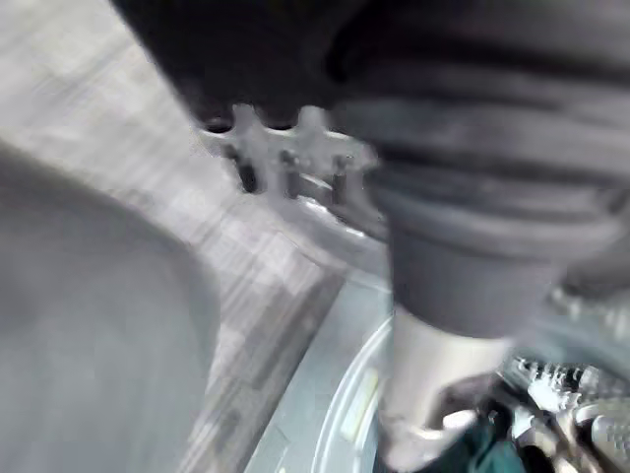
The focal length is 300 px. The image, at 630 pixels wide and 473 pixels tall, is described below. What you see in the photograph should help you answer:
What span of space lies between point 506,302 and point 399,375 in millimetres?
71

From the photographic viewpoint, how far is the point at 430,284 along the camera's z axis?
0.354 feet

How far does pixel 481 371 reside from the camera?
147 mm

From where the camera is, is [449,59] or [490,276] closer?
[449,59]

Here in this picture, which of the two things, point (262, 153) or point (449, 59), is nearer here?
point (449, 59)

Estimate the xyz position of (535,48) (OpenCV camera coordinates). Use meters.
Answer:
(0.032, -0.029, 0.044)

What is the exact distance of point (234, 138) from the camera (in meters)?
0.102

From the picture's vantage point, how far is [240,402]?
0.589 metres

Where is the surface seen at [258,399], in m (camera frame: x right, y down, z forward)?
(-0.130, 0.311, 0.595)

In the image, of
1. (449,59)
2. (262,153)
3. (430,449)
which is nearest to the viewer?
(449,59)

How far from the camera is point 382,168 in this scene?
0.231 ft

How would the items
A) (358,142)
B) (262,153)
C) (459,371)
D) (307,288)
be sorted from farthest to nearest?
(307,288)
(459,371)
(262,153)
(358,142)

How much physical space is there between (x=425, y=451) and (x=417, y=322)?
0.153 m

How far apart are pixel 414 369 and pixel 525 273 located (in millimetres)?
73

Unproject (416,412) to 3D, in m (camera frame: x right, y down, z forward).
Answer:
(0.057, 0.102, 0.180)

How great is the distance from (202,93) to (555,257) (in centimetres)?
9.9

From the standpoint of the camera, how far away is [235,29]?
0.057 m

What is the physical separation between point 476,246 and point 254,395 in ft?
2.085

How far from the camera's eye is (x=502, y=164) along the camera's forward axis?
0.056 meters

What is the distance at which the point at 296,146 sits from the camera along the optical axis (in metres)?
0.107

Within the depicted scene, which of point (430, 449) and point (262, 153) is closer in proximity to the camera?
point (262, 153)

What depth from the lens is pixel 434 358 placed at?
140mm
